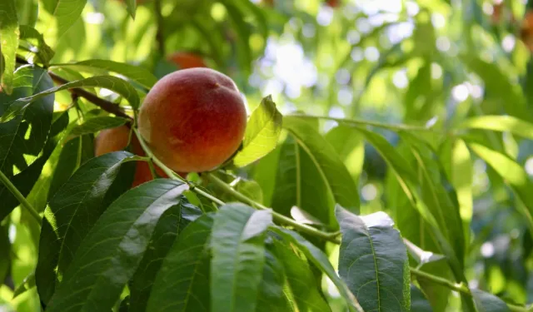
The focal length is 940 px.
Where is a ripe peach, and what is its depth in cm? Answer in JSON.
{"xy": [193, 119], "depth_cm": 66.1}
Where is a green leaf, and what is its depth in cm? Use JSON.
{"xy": [77, 215], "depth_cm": 58.3}
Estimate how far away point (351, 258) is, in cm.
57.6
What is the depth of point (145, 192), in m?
0.548
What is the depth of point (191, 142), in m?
0.660
